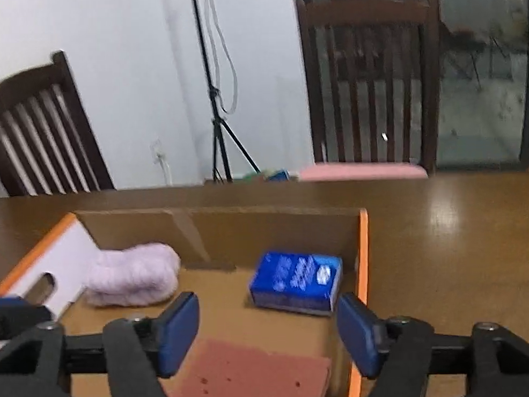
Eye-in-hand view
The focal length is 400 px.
- If the items were listed from top to bottom as they appear in the image, would the reddish sponge come before the blue tissue pack? Return JSON.
- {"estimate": "no"}
- If the goal is to get the open cardboard box near (362, 249) nearer the photo's vertical midline, should I tap its left or right side? Return JSON.
- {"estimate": "right"}
- Suppose the image is mirrored so that its top and bottom trade places. Is the open cardboard box near (362, 249) then on the right or left side? Return JSON.
- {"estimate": "right"}
